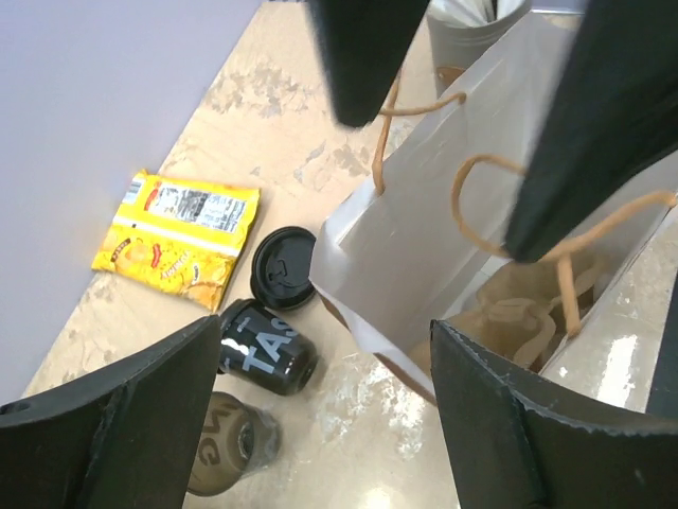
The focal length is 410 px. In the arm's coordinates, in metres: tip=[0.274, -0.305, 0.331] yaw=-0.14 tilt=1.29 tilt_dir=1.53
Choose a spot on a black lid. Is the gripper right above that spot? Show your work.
Black lid: pixel (281, 285)
Where the gripper would land: (432, 404)
Gap right in the picture ≈ -0.166 m
Gap up in the picture ≈ 0.141 m
Picture right, in the arm's axes = (cos(yaw), sin(yaw)) = (cos(-0.14), sin(-0.14)) = (0.990, -0.140)
Picture up, in the arm's axes = (-sin(yaw), cos(yaw)) = (0.140, 0.990)
Move = gap right * picture right + gap up * picture up = -0.166 * (0.990, -0.140) + 0.141 * (0.140, 0.990) = (-0.145, 0.163) m
Goal = tip + move = (0.274, -0.305) + (-0.145, 0.163) = (0.129, -0.142) m
Length of the move = sqrt((-0.145)^2 + 0.163^2) = 0.218 m
Lined up (within 0.02 m)? 0.218 >= 0.02, so no
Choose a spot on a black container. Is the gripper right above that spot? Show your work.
Black container: pixel (265, 350)
Where the gripper would land: (432, 404)
Gap right in the picture ≈ -0.154 m
Gap up in the picture ≈ 0.051 m
Picture right, in the arm's axes = (cos(yaw), sin(yaw)) = (cos(-0.14), sin(-0.14)) = (0.990, -0.140)
Picture up, in the arm's axes = (-sin(yaw), cos(yaw)) = (0.140, 0.990)
Move = gap right * picture right + gap up * picture up = -0.154 * (0.990, -0.140) + 0.051 * (0.140, 0.990) = (-0.145, 0.072) m
Goal = tip + move = (0.274, -0.305) + (-0.145, 0.072) = (0.129, -0.233) m
Length of the move = sqrt((-0.145)^2 + 0.072^2) = 0.162 m
Lined up (within 0.02 m)? 0.162 >= 0.02, so no
